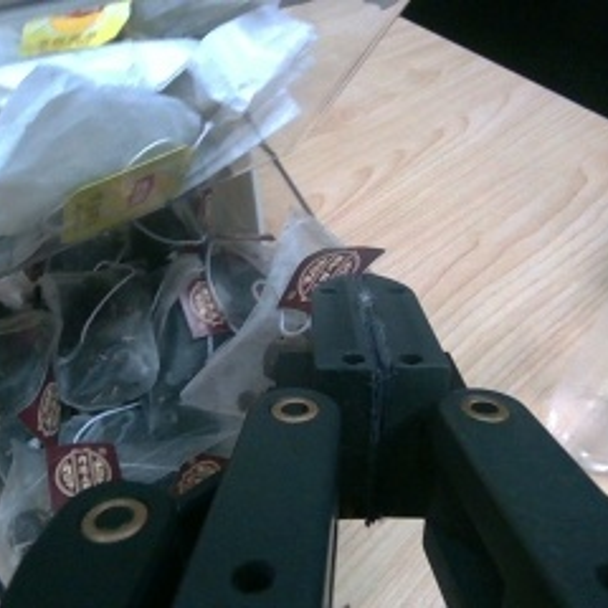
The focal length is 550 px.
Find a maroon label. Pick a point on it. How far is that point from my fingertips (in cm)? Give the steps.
Where the fingertips would meet: at (353, 340), depth ≈ 11.4 cm
Maroon label: at (79, 462), depth ≈ 15.8 cm
Ahead = object depth - fingertip depth = 15.8 - 11.4 = 4.4 cm
Right of the fingertips ≈ -7.5 cm
Down from the fingertips ≈ 3.8 cm
Total distance = sqrt(ahead^2 + right^2 + down^2) = sqrt(4.4^2 + (-7.5)^2 + 3.8^2) = 9.5 cm
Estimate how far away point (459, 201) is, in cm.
37.2
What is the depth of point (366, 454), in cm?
8.4
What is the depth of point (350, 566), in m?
0.215
